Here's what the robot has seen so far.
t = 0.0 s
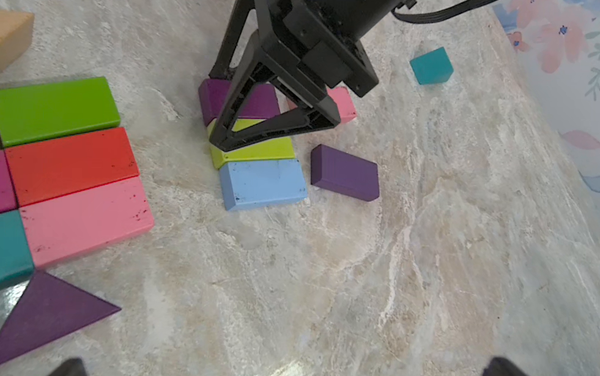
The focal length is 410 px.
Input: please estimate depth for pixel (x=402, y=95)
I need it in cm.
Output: about 43.2 centimetres
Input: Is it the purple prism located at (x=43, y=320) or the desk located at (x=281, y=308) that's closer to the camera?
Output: the purple prism
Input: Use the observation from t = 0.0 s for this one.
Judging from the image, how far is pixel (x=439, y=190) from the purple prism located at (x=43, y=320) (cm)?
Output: about 34.6 centimetres
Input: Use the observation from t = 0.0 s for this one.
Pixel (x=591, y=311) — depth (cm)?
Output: about 50.9 centimetres
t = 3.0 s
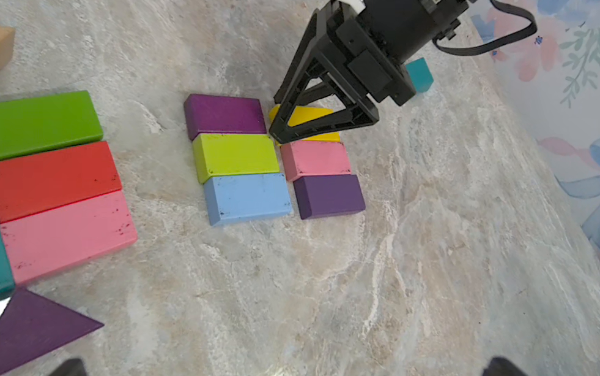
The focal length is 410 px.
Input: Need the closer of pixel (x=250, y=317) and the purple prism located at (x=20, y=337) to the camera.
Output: the purple prism located at (x=20, y=337)
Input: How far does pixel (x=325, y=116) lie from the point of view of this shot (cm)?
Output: about 30.5 centimetres
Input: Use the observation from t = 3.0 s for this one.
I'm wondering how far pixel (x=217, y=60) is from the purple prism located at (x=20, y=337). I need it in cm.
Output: about 22.0 centimetres
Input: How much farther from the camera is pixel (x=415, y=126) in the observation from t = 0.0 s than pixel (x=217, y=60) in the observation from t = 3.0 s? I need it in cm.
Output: 10.5 centimetres
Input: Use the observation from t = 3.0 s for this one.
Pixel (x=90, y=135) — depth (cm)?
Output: about 23.3 centimetres
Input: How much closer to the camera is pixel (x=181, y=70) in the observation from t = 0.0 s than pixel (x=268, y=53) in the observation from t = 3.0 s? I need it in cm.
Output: 7.4 centimetres
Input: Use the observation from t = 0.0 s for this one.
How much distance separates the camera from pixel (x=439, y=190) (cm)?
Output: about 41.6 centimetres
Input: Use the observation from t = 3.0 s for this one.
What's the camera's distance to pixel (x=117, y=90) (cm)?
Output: about 26.7 centimetres
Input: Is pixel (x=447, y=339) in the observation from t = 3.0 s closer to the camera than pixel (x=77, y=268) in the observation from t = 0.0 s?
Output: no
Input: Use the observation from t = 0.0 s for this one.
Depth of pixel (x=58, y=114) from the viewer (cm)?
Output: about 21.8 centimetres
